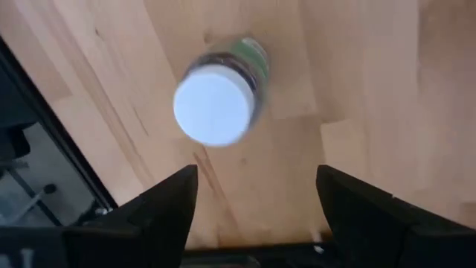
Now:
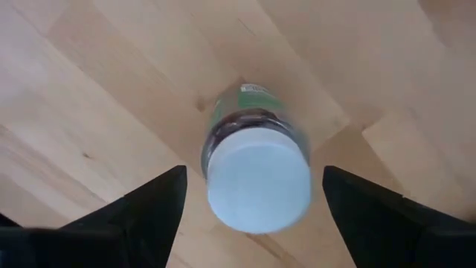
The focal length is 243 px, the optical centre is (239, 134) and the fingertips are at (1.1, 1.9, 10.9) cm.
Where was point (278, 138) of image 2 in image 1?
[240, 83]
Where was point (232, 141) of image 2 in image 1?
[210, 69]
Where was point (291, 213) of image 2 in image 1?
[226, 137]
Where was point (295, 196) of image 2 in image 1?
[233, 126]
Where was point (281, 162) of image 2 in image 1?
[233, 99]
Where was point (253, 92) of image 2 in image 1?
[249, 47]
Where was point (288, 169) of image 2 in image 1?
[236, 106]
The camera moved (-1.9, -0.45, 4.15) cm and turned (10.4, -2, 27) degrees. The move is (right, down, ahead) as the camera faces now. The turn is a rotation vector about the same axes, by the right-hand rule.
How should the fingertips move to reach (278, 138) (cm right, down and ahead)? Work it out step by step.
Same point in image 1: (240, 83)
Lens distortion: small
With the camera's turn undone = (240, 83) rotated by (-10.4, 2, -27) degrees = (235, 129)
Disparity in x = 235 − 278 = -43 px
Pixels from centre = 235 − 239 = -4 px
Depth = (focal length × move right − pixels from centre × move ahead) ÷ disparity = (243 × (-1.9) − (-4) × 4.15) ÷ (-43) = (-461.7 − (-16.6)) ÷ (-43) = -445.1 ÷ (-43) = 10.4 cm
Right of the camera = (x − centre x) × depth ÷ focal length = (278 − 239) × 10.4 ÷ 243 = 1.7 cm
Down from the camera = (y − centre y) × depth ÷ focal length = (138 − 134) × 10.4 ÷ 243 = 0.2 cm
Offset = (right, down, depth) − fingertips = (1.7, 0.2, 10.4) − (1.1, 1.9, 10.9) = (0.6, -1.7, -0.5) cm
Between the fingers? maybe
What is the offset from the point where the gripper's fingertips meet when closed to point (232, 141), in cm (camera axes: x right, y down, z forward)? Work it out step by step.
Same point in image 1: (210, 69)
Lens distortion: small
With the camera's turn undone = (210, 69) rotated by (-10.4, 2, -27) degrees = (203, 131)
Disparity in x = 203 − 232 = -29 px
Pixels from centre = 203 − 239 = -36 px
Depth = (focal length × move right − pixels from centre × move ahead) ÷ disparity = (243 × (-1.9) − (-36) × 4.15) ÷ (-29) = (-461.7 − (-149.4)) ÷ (-29) = -312.3 ÷ (-29) = 10.8 cm
Right of the camera = (x − centre x) × depth ÷ focal length = (232 − 239) × 10.8 ÷ 243 = -0.3 cm
Down from the camera = (y − centre y) × depth ÷ focal length = (141 − 134) × 10.8 ÷ 243 = 0.3 cm
Offset = (right, down, depth) − fingertips = (-0.3, 0.3, 10.8) − (1.1, 1.9, 10.9) = (-1.4, -1.6, -0.1) cm
Between the fingers? maybe
